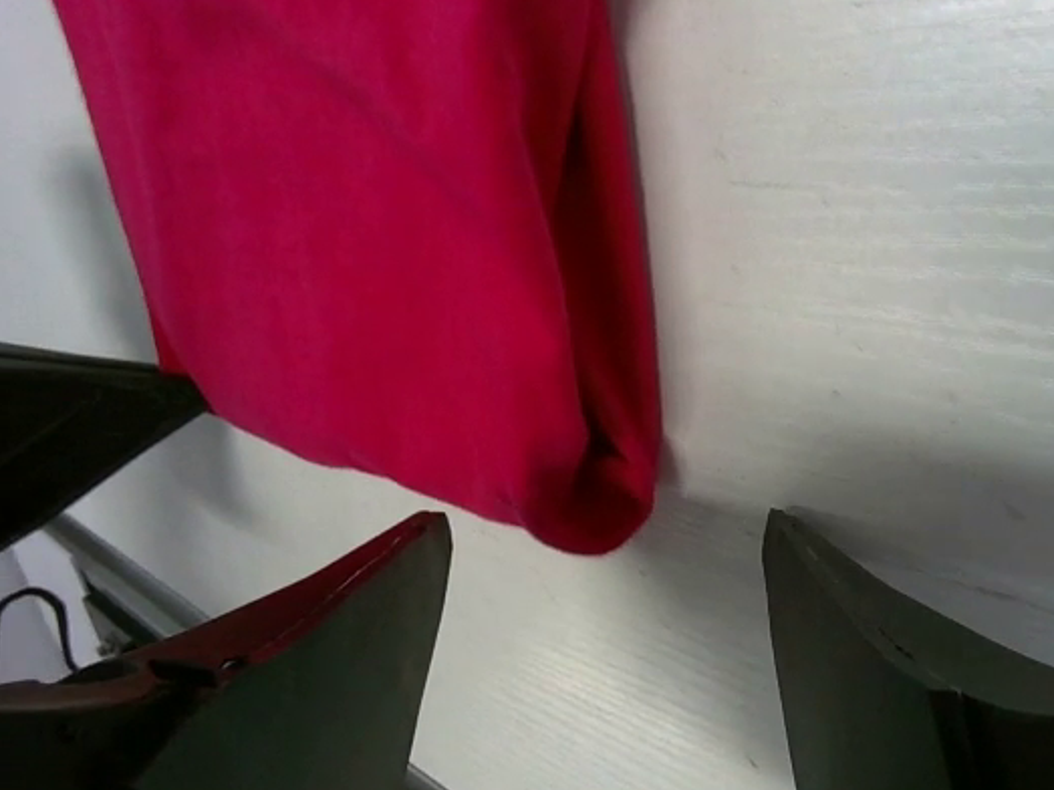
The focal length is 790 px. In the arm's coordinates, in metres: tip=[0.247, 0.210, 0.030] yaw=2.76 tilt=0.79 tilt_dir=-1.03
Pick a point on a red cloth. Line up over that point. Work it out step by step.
Red cloth: pixel (367, 146)
Where the gripper would land: (645, 509)
Gap right in the image ≈ -0.065 m
Gap up in the image ≈ 0.065 m
Image right, in the arm's axes = (cos(yaw), sin(yaw)) = (cos(2.76), sin(2.76)) = (-0.928, 0.372)
Image up, in the arm's axes = (-sin(yaw), cos(yaw)) = (-0.372, -0.928)
Move = gap right * image right + gap up * image up = -0.065 * (-0.928, 0.372) + 0.065 * (-0.372, -0.928) = (0.036, -0.085) m
New position = tip + move = (0.247, 0.210) + (0.036, -0.085) = (0.283, 0.125) m
Length of the move = sqrt(0.036^2 + (-0.085)^2) = 0.092 m
Lined up before moving (within 0.02 m)? 0.092 >= 0.02, so no
